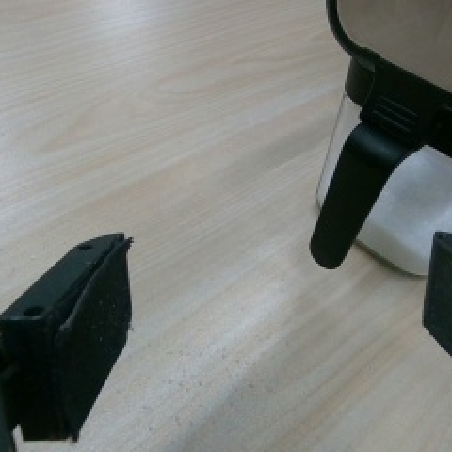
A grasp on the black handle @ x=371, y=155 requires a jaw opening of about 1.6 cm.
